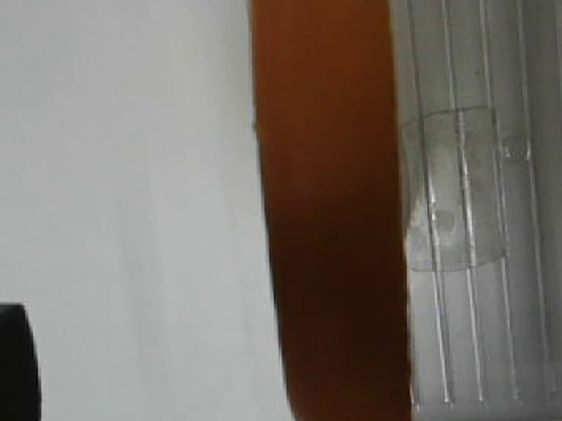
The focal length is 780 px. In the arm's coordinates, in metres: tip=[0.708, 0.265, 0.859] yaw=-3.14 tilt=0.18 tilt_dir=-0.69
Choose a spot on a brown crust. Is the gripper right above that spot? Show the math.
Brown crust: pixel (325, 89)
Spot straight below the gripper: (347, 354)
Gap right in the picture ≈ -0.003 m
Gap up in the picture ≈ 0.044 m
Picture right, in the arm's axes = (cos(yaw), sin(yaw)) = (cos(-3.14), sin(-3.14)) = (-1.000, -0.002)
Picture up, in the arm's axes = (-sin(yaw), cos(yaw)) = (0.002, -1.000)
Move = gap right · picture right + gap up · picture up = -0.003 · (-1.000, -0.002) + 0.044 · (0.002, -1.000) = (0.003, -0.044) m
Target = tip + move = (0.708, 0.265) + (0.003, -0.044) = (0.711, 0.221) m
Distance to move = √(0.003² + (-0.044)²) = 0.044 m
Lined up (within 0.02 m)? 0.044 ≥ 0.02, so no
